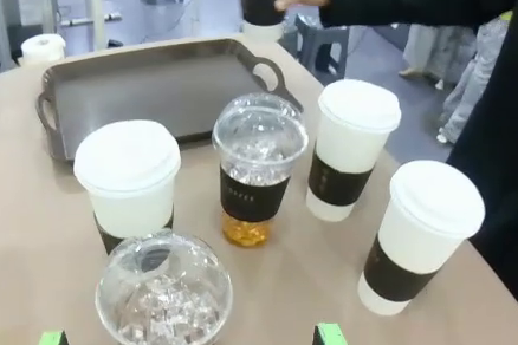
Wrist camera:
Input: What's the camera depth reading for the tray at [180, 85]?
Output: 72.4 cm.
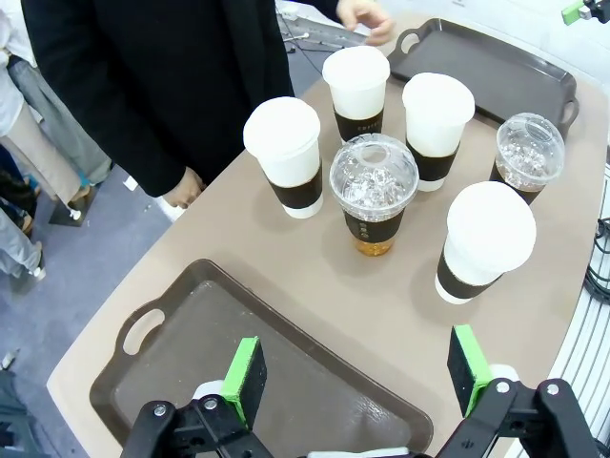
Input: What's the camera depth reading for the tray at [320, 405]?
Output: 38.2 cm.
